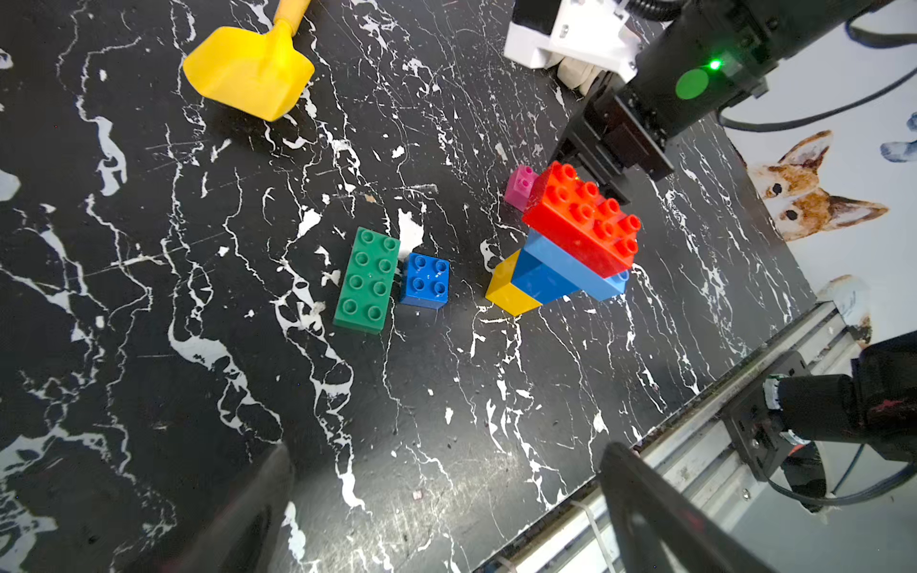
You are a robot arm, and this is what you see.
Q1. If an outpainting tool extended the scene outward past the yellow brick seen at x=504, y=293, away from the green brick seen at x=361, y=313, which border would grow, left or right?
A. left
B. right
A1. B. right

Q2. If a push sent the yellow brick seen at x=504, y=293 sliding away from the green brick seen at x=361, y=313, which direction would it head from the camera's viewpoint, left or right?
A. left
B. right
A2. B. right

